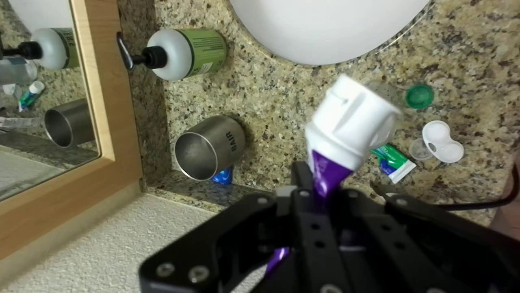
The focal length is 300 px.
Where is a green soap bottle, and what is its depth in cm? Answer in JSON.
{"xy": [189, 52], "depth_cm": 39.3}
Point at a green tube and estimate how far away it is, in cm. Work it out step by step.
Position in the image: (392, 163)
Opposite edges: (381, 170), (401, 152)
Size in the image = √((401 - 381)² + (170 - 152)²) = 27 px
Actual size ≈ 3.7 cm
Distance = focal length × actual size / size in the image = 300 × 3.7 / 27 = 41.1 cm
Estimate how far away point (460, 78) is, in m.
0.374
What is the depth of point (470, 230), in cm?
10.3
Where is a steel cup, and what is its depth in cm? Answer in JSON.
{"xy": [211, 146], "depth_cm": 42.6}
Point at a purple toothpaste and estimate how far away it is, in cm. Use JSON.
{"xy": [328, 172], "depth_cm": 12.8}
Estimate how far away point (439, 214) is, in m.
0.113
